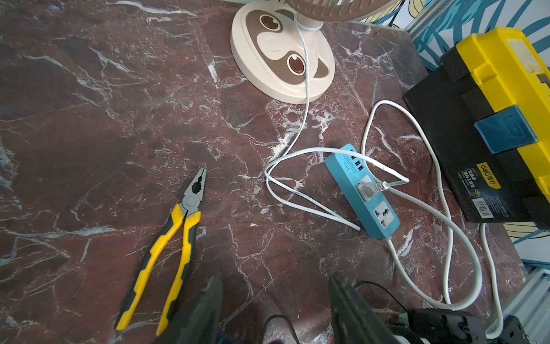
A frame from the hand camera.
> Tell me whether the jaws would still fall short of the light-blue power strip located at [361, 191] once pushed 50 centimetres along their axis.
No.
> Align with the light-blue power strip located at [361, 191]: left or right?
Right.
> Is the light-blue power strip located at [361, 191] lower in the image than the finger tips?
No.
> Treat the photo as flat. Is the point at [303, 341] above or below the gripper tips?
Below.
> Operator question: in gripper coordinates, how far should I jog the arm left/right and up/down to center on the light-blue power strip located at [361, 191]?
Right: 14.5 centimetres, down: 8.4 centimetres.
